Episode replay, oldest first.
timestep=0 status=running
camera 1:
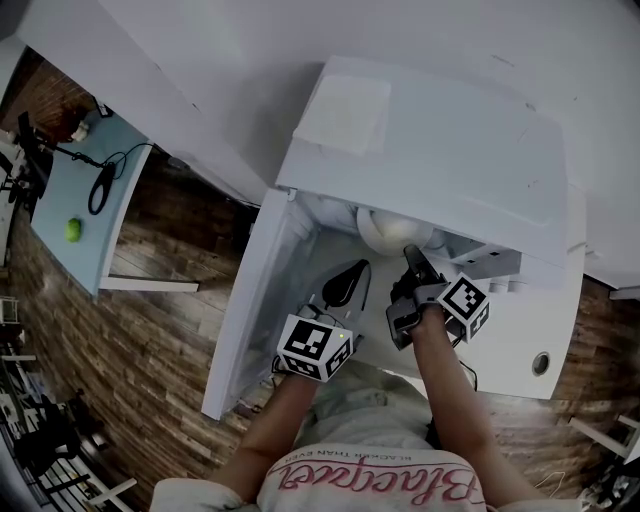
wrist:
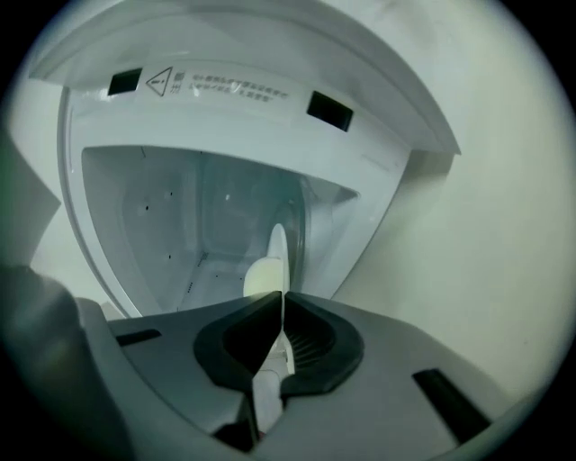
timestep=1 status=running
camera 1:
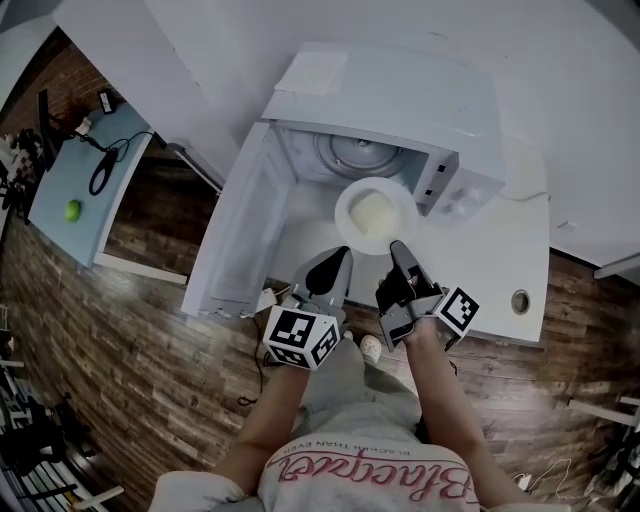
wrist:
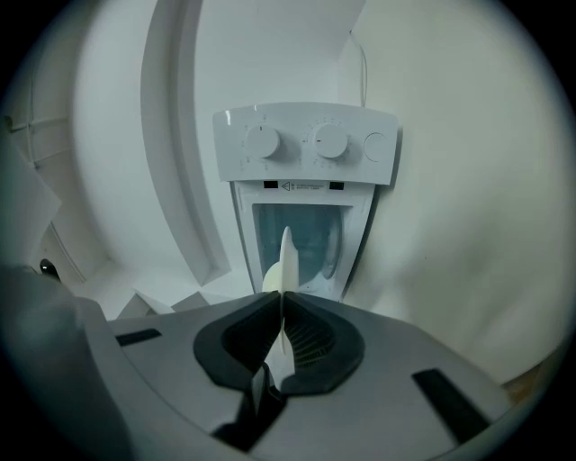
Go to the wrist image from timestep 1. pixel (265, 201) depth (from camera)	22.1 centimetres.
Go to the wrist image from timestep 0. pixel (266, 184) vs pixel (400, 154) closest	Pixel (400, 154).
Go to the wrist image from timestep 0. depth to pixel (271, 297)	9.5 centimetres.
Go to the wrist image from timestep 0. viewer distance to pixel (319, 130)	5.4 centimetres.
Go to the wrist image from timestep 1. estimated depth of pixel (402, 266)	15.0 centimetres.
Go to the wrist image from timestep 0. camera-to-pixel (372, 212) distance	8.6 centimetres.
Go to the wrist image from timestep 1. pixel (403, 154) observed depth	14.1 centimetres.
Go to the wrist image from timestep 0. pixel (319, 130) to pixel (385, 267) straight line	11.4 centimetres.
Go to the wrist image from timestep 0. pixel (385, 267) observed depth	9.8 centimetres.
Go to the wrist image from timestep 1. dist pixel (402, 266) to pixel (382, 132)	17.9 centimetres.
